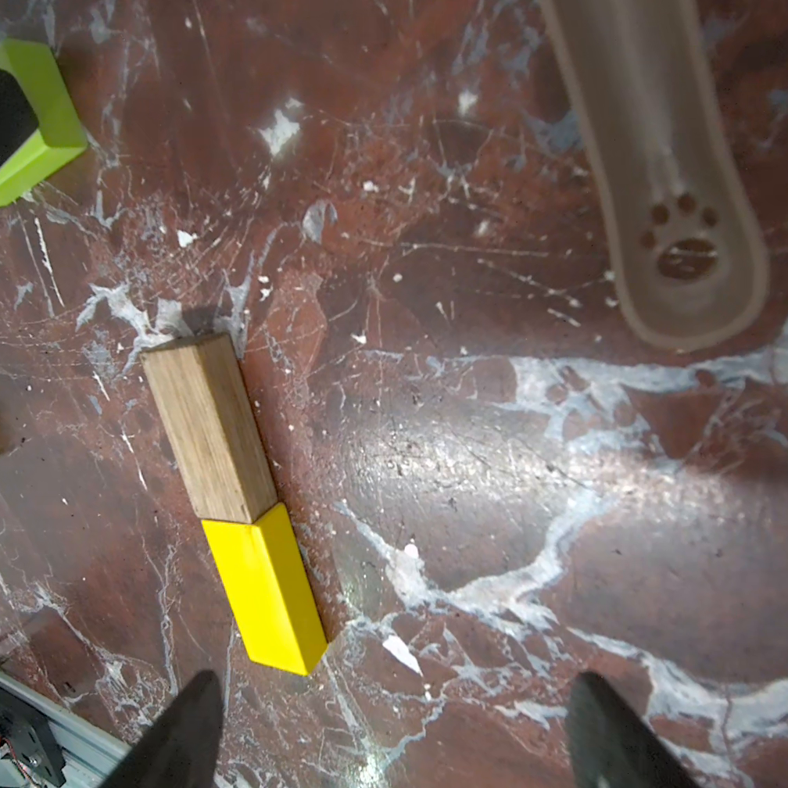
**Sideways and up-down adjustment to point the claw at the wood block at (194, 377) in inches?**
2.5 inches to the left, then 0.7 inches up

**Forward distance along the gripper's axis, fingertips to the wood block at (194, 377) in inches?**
approx. 3.5 inches

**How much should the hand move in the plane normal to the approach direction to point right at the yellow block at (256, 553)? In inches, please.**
1.9 inches to the left, then 1.6 inches down

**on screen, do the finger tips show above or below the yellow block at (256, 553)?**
below

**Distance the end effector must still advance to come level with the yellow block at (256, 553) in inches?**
approx. 3.1 inches

